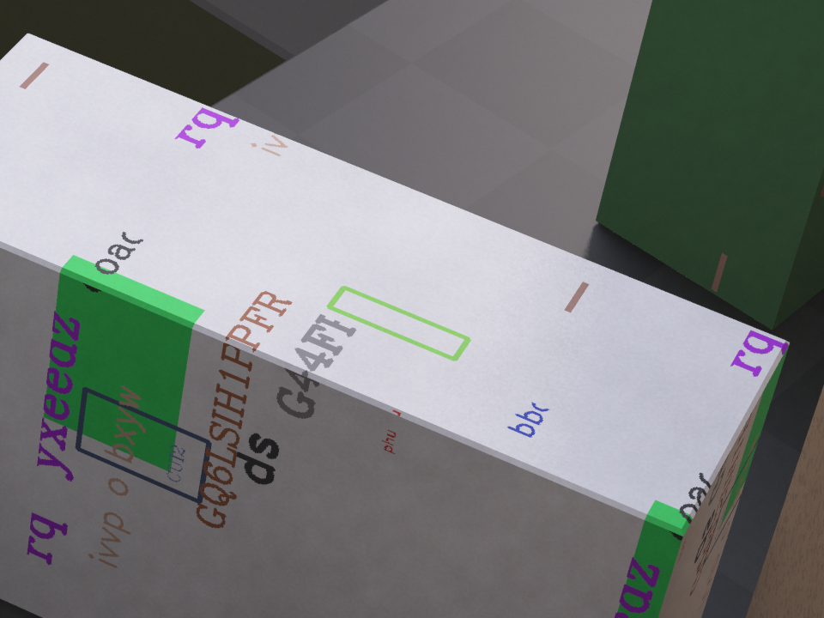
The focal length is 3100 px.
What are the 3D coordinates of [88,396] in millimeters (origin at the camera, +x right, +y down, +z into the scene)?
(-62, 17, 592)

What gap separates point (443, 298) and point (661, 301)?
43 mm

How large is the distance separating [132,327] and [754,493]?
181 mm

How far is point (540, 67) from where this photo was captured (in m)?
0.807

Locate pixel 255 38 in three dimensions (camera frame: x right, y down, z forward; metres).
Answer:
(-0.102, -0.176, 2.014)

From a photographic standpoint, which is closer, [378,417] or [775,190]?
[378,417]

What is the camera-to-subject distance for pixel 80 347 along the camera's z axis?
23.04 inches

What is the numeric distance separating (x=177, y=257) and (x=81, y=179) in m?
0.028

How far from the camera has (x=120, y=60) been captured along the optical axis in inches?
82.94

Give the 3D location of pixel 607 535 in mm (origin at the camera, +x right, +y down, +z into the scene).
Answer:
(35, 41, 557)

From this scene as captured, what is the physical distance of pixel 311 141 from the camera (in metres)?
0.768

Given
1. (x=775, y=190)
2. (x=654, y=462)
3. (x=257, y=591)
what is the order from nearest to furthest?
(x=654, y=462) → (x=257, y=591) → (x=775, y=190)

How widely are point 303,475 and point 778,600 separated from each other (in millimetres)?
95

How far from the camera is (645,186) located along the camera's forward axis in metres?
0.746

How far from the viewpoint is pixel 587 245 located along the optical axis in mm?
755

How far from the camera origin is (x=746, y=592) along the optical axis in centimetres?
67.4

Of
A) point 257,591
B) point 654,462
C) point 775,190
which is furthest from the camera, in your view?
point 775,190

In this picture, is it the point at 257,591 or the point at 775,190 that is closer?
the point at 257,591

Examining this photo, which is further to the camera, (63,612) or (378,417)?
(63,612)

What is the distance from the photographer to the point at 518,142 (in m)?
0.782

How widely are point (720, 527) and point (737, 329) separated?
41 mm

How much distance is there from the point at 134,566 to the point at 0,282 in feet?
0.221

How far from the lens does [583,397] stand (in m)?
0.572
